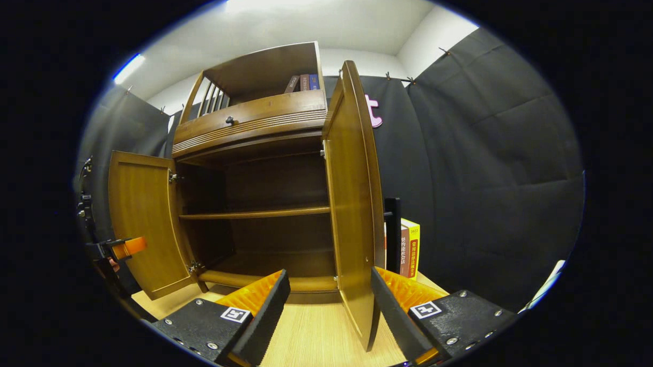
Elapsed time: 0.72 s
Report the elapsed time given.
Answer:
The elapsed time is 0.72 s.
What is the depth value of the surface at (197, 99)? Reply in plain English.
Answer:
Somewhere near 0.963 m.
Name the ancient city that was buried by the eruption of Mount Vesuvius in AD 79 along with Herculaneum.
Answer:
Pompeii
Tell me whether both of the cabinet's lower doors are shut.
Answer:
No, they are open.
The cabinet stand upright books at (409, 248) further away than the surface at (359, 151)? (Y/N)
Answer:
Y.
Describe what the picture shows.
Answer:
A fisheye view shows a wooden cabinet with its doors open and empty lower shelves, with two gripper fingers in front and dark curtains behind.
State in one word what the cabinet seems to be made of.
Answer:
Wood
